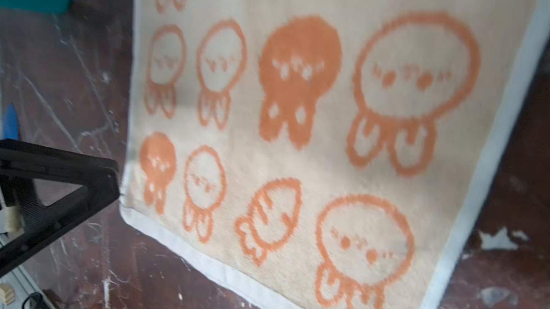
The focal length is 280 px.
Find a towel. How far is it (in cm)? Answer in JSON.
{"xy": [333, 68], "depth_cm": 15.0}
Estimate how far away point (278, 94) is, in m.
0.17
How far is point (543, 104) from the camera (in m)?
0.11
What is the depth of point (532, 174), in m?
0.11
